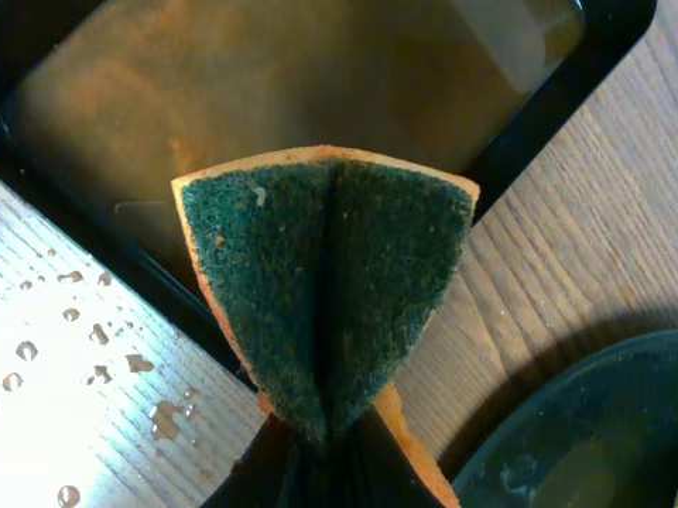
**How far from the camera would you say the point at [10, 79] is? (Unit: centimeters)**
17.8

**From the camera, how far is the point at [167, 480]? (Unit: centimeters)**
22.3

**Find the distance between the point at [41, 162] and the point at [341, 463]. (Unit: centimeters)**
18.7

